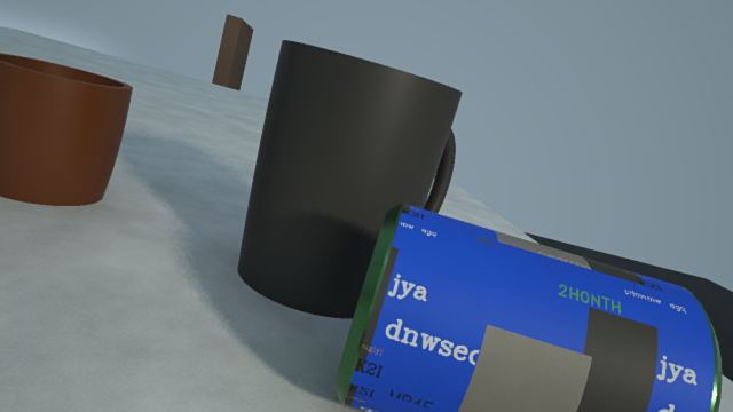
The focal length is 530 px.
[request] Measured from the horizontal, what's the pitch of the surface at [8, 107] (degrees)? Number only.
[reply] 88
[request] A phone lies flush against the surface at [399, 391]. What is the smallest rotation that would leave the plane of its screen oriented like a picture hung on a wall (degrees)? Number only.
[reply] 19
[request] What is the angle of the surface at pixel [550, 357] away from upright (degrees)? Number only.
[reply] 21
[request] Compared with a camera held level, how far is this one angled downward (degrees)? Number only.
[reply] 11
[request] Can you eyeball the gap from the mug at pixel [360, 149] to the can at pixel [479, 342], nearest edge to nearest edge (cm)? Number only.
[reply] 2.3
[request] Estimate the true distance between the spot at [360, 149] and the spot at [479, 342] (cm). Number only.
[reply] 11.0
